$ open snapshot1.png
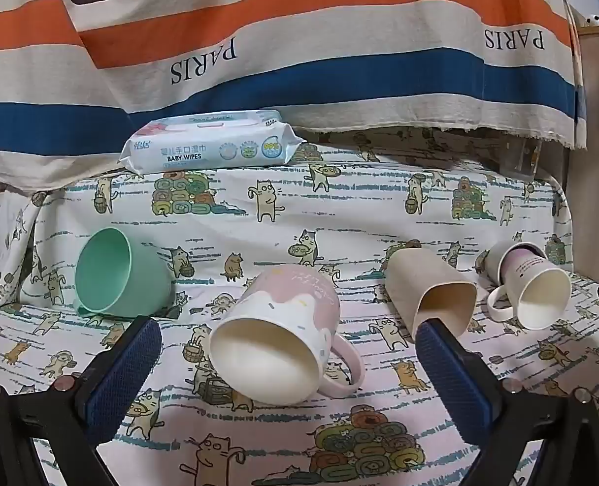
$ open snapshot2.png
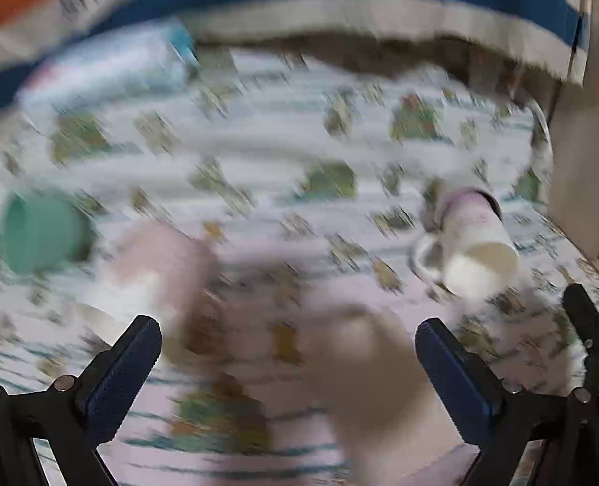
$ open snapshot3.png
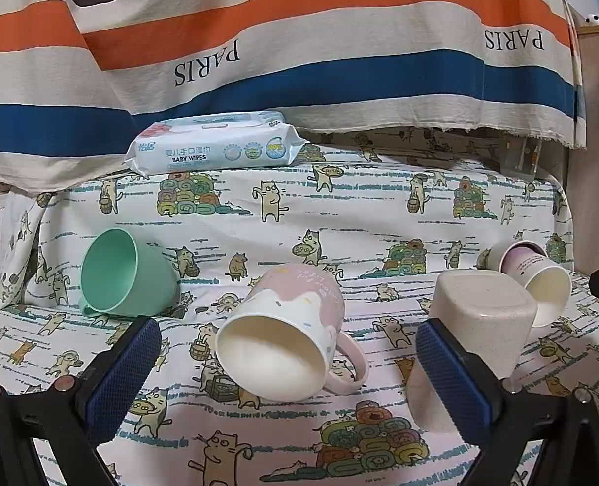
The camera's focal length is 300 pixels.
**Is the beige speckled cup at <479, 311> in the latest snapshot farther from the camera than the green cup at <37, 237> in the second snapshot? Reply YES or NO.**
NO

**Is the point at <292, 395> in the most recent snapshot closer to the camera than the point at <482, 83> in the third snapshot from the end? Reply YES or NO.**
YES

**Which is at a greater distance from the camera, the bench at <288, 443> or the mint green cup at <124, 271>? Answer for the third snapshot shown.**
the mint green cup

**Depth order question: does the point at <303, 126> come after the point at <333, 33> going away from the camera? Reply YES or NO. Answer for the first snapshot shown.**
YES

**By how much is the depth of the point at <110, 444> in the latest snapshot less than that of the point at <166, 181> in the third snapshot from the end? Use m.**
0.179 m

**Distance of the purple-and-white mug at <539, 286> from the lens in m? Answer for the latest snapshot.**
roughly 0.297 m

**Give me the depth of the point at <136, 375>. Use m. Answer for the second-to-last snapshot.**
roughly 0.084 m

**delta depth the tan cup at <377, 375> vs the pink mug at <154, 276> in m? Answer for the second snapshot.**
roughly 0.034 m

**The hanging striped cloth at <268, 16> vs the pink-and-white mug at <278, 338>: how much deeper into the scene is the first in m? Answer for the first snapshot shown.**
roughly 0.096 m

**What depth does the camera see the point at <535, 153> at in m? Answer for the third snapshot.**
roughly 0.395 m

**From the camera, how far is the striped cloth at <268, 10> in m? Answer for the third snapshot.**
roughly 0.330 m

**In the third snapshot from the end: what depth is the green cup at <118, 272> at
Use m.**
roughly 0.305 m

